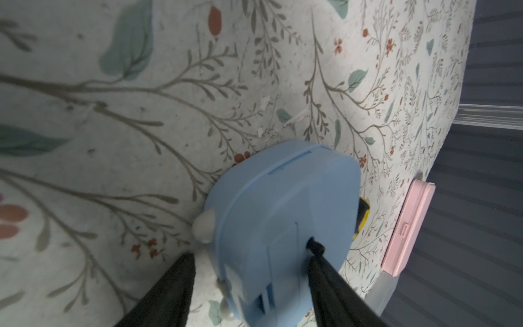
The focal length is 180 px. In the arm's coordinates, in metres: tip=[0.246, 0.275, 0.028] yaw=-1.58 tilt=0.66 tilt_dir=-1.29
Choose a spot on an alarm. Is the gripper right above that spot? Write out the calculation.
Alarm: at (283, 204)
Going straight down, the gripper lands at: (254, 264)
Offset right in the picture: about 0.002 m
Offset up in the picture: about 0.039 m
Picture right, in the arm's axes = (cos(yaw), sin(yaw)) = (cos(-1.58), sin(-1.58)) = (-0.009, -1.000)
Picture up, in the arm's axes = (-sin(yaw), cos(yaw)) = (1.000, -0.009)
Move = offset right * picture right + offset up * picture up = 0.002 * (-0.009, -1.000) + 0.039 * (1.000, -0.009) = (0.039, -0.002) m
Goal = tip + move = (0.246, 0.275) + (0.039, -0.002) = (0.285, 0.273) m
Length of the move = sqrt(0.039^2 + (-0.002)^2) = 0.039 m
Lined up (within 0.02 m)? 0.039 >= 0.02, so no
